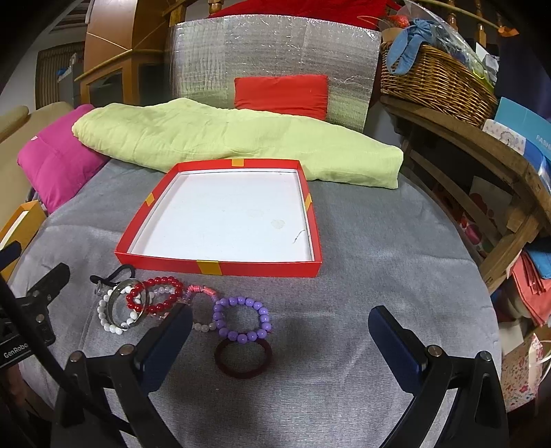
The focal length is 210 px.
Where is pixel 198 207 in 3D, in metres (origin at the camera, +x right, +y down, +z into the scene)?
(-0.130, -0.058, 0.323)

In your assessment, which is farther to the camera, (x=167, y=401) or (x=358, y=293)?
(x=358, y=293)

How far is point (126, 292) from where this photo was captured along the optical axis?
20.2 cm

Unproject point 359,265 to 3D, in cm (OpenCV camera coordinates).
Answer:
(10.8, 3.1, 27.2)

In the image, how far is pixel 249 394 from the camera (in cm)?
14.9

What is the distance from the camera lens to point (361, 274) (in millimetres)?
261

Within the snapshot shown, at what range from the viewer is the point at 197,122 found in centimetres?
44.2

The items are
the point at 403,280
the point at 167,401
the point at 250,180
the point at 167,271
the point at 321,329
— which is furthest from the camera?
the point at 250,180

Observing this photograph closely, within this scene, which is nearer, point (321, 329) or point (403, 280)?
point (321, 329)

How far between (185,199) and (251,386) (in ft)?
1.01

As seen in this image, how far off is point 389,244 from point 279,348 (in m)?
0.24

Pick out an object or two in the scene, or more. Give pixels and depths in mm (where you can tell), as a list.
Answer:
- red bead bracelet [155,294]
- white bead bracelet [106,318]
- dark maroon hair band [242,358]
- shallow red box [220,267]: 225 mm
- silver bangle [118,302]
- wicker basket [437,82]

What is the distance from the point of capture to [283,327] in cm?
20.0

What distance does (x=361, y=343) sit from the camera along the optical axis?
18.8 cm

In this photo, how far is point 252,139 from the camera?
421 millimetres

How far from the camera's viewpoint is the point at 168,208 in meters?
0.32

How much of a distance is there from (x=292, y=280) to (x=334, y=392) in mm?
134

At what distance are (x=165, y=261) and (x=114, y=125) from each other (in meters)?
0.44
